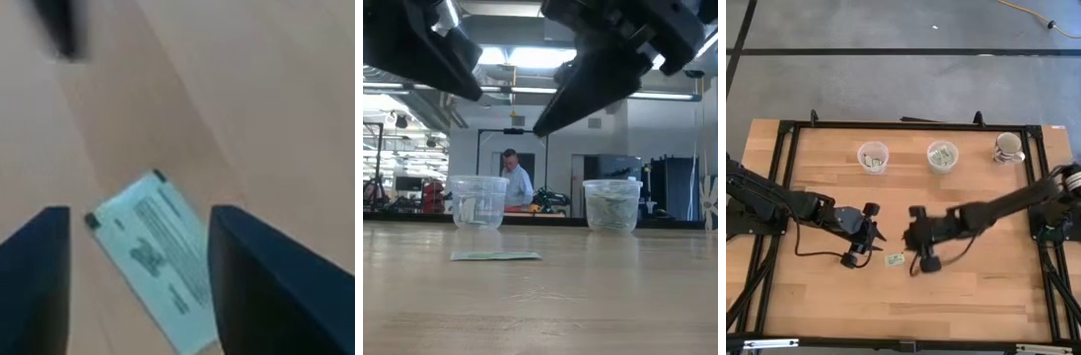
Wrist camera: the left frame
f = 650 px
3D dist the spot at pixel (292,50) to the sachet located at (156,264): 10.7 cm
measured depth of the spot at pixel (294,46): 27.7 cm
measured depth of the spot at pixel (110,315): 23.0 cm
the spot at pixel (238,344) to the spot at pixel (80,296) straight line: 14.7 cm
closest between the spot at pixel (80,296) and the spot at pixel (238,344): The spot at pixel (238,344)
